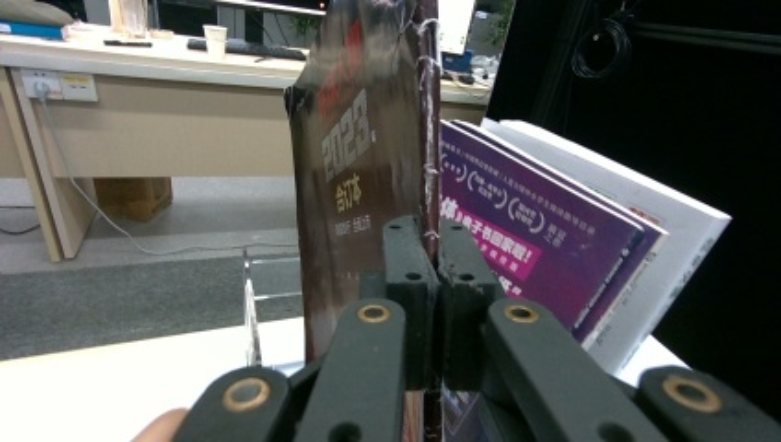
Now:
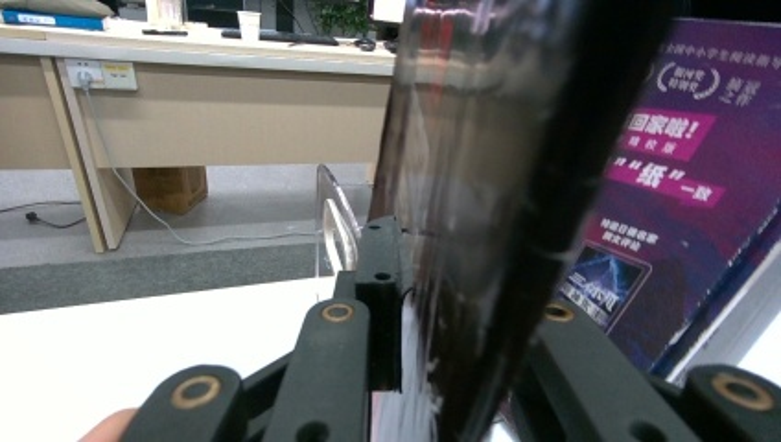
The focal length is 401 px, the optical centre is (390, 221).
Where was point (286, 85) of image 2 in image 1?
[251, 100]
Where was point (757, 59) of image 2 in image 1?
[564, 214]
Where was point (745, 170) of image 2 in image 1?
[555, 298]
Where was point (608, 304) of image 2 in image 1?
hidden
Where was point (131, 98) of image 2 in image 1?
[91, 109]
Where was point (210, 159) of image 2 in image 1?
[172, 170]
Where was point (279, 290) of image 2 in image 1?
[215, 340]
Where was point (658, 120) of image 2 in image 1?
[508, 241]
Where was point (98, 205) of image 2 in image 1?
[55, 214]
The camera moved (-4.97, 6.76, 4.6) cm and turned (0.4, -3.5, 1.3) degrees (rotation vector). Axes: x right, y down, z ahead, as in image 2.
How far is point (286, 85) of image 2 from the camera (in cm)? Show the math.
In image 1: (251, 100)
Lens distortion: small
Corrected for the turn = (251, 100) rotated by (-0.4, 3.5, -1.3) degrees = (276, 108)
Disparity in y = 108 − 85 = 23 px
Pixels from centre = 108 − 221 = -113 px
Depth = (focal length × move down − pixels from centre × move ahead) / disparity = (401 × 6.76 − (-113) × 4.6) / 23 = (2710.76 − (-519.8)) / 23 = 3230.56 / 23 = 140.5 cm
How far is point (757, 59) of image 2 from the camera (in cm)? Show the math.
In image 1: (564, 214)
Lens distortion: small
Corrected for the turn = (564, 214) rotated by (-0.4, 3.5, -1.3) degrees = (594, 212)
Disparity in x = 594 − 757 = -163 px
Pixels from centre = 594 − 390 = 204 px
Depth = (focal length × move right − pixels from centre × move ahead) / disparity = (401 × (-4.97) − 204 × 4.6) / (-163) = (-1992.97 − 938.4) / (-163) = -2931.37 / (-163) = 18.0 cm
